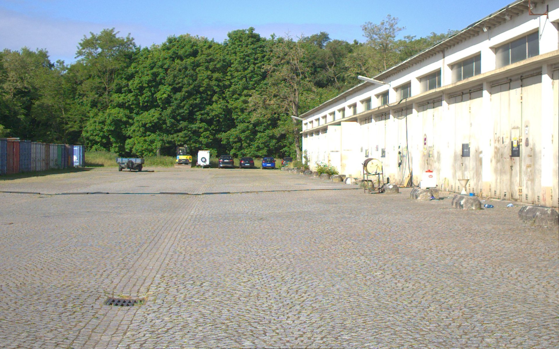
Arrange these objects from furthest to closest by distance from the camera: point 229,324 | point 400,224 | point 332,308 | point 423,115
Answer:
point 423,115
point 400,224
point 332,308
point 229,324

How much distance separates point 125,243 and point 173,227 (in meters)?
3.87

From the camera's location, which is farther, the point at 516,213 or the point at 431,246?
the point at 516,213

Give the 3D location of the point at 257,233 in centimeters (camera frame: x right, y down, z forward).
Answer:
(-39, 121, 1934)

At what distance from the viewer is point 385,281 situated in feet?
39.0

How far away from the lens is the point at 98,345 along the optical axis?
8.36 metres

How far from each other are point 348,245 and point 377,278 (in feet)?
14.3

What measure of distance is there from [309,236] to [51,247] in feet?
15.7

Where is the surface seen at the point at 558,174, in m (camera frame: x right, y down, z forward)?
(7.29, 0.10, 25.90)

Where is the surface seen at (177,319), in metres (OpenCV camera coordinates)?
(-0.96, 1.42, 9.54)

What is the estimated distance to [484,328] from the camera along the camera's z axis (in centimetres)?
860

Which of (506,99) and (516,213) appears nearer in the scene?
(516,213)

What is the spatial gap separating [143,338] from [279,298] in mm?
2324

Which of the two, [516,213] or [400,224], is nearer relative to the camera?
[400,224]

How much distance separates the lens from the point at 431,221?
70.3 feet

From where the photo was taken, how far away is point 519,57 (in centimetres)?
2981

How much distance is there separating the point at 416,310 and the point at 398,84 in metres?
41.2

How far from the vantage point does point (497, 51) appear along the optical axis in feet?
104

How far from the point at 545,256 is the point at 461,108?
76.8 ft

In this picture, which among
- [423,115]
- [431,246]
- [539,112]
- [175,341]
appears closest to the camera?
[175,341]

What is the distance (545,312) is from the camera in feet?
30.5

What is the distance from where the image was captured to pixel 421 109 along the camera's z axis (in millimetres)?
44201

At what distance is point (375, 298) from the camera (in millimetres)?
10499
